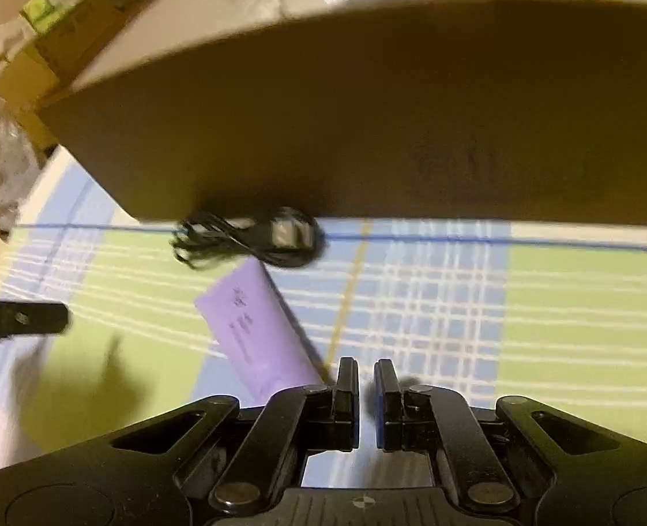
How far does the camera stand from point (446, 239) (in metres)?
0.20

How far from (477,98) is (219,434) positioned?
133mm

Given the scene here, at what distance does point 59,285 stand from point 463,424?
33.2 centimetres

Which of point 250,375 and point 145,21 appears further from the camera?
point 145,21

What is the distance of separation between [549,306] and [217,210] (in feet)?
0.63

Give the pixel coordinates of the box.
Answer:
(393, 115)

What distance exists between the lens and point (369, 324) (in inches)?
7.74

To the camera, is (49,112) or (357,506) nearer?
(357,506)

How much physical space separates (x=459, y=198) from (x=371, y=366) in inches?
3.41

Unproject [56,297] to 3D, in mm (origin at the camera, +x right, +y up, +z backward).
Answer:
(-215, -27, -297)

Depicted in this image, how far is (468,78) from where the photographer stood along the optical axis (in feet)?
0.43

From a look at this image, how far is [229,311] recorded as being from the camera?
0.21 meters

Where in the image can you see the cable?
[249, 235]

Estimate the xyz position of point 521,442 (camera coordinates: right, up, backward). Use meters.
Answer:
(0.036, -0.034, -0.069)

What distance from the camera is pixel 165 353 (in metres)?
0.23

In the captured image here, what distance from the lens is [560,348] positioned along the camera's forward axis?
158mm

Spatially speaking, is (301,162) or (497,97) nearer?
(497,97)

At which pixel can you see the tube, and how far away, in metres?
(260, 333), 0.196 metres

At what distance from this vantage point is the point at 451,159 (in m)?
0.17

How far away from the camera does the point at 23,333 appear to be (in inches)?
7.17
